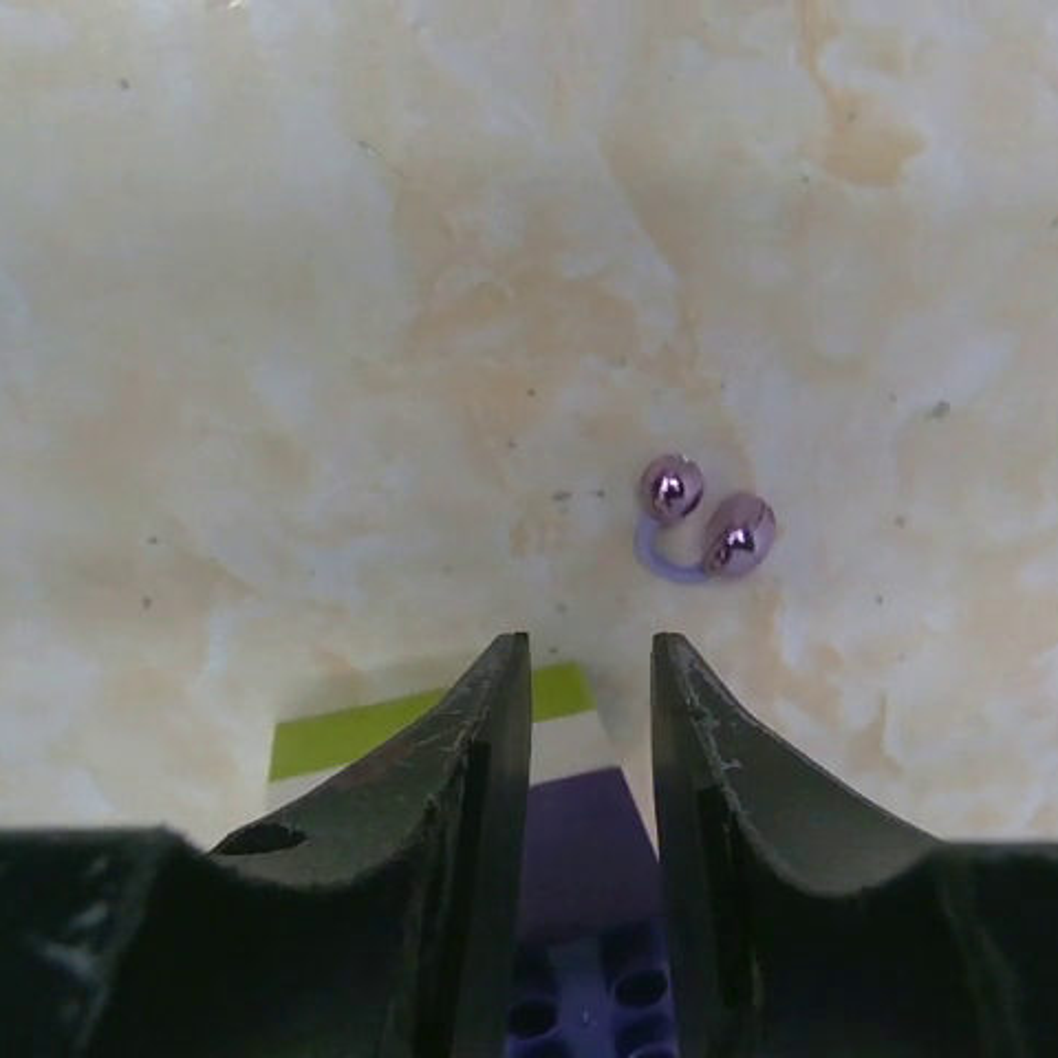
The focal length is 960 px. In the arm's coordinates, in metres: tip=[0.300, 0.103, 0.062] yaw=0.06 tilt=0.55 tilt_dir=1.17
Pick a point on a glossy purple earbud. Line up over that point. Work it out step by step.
Glossy purple earbud: at (741, 527)
Going straight down, the gripper lands at: (528, 547)
Offset right in the picture ≈ 0.045 m
Offset up in the picture ≈ 0.001 m
Picture right, in the arm's axes = (cos(yaw), sin(yaw)) = (cos(0.06), sin(0.06)) = (0.998, 0.060)
Picture up, in the arm's axes = (-sin(yaw), cos(yaw)) = (-0.060, 0.998)
Move = offset right × picture right + offset up × picture up = 0.045 × (0.998, 0.060) + 0.001 × (-0.060, 0.998) = (0.045, 0.004) m
New position = tip + move = (0.300, 0.103) + (0.045, 0.004) = (0.345, 0.107) m
Length of the move = √(0.045² + 0.004²) = 0.045 m
Lined up before moving (within 0.02 m)? 0.045 ≥ 0.02, so no
